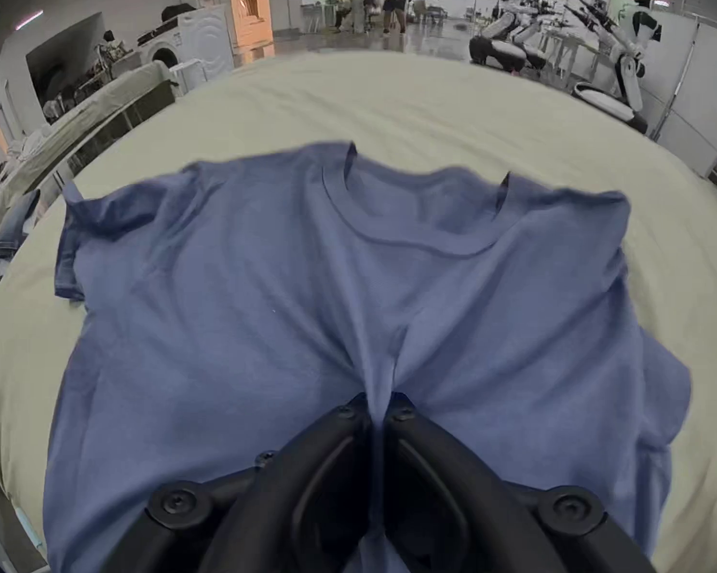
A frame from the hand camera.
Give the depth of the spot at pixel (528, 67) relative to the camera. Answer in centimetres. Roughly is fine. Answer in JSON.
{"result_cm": 271}
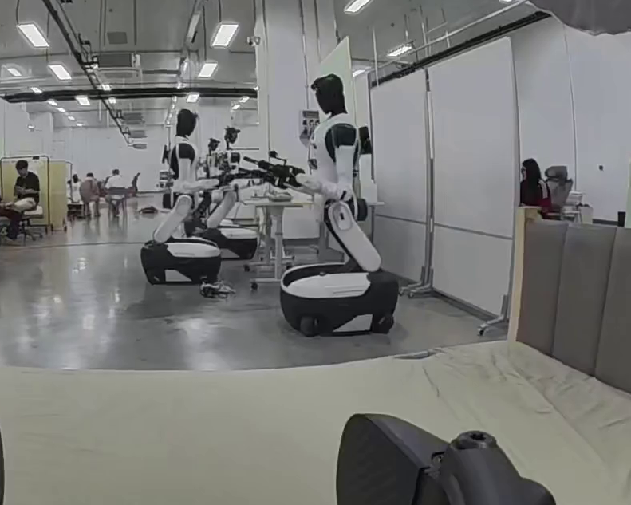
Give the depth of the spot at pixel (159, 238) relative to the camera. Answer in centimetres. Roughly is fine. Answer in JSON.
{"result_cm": 388}
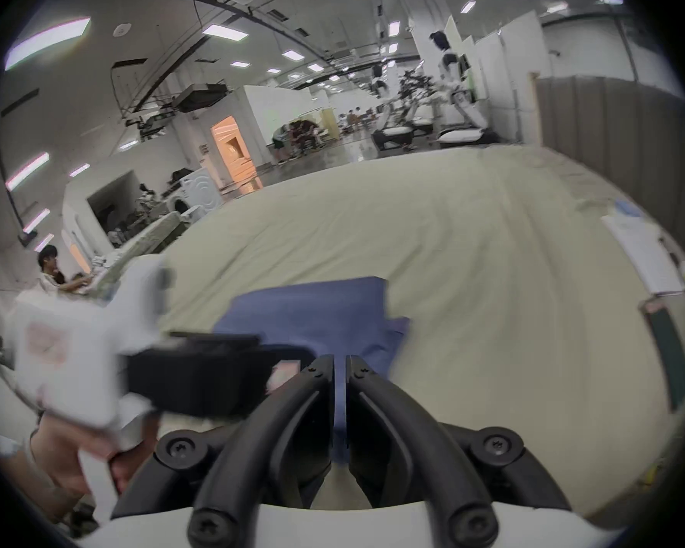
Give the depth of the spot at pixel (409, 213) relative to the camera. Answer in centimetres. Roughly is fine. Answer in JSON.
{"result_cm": 42}
